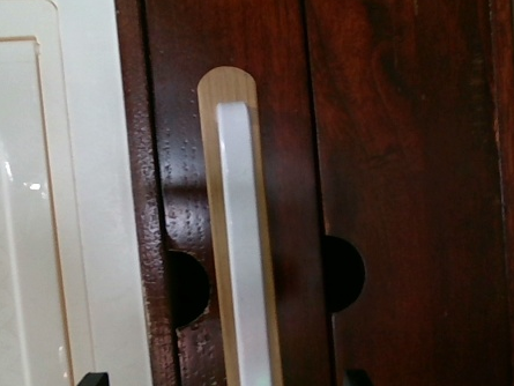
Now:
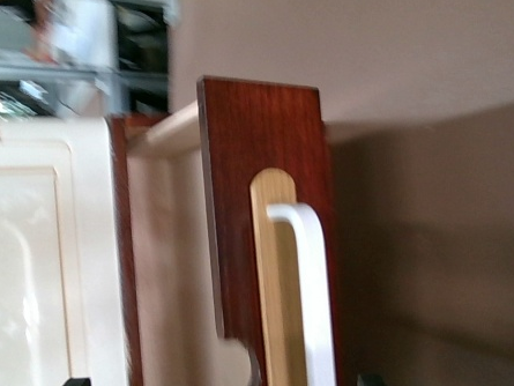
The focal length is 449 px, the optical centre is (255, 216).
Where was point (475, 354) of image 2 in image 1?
out of view
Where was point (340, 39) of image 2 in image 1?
out of view
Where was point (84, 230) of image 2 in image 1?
[80, 128]
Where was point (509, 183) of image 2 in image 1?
out of view
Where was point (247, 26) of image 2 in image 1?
out of view
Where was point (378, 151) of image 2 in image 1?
out of view
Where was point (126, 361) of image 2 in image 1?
[145, 326]
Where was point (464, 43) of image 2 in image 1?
out of view
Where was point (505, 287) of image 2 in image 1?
out of view
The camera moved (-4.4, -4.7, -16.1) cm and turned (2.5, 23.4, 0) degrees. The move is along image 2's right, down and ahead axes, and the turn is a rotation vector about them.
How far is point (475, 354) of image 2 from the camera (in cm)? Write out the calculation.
Match in image 1: out of view, so can't triangulate
Depth by eye ≈ 30.8 cm
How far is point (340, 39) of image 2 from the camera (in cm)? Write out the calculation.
Match in image 1: out of view, so can't triangulate
Depth by eye ≈ 40.7 cm
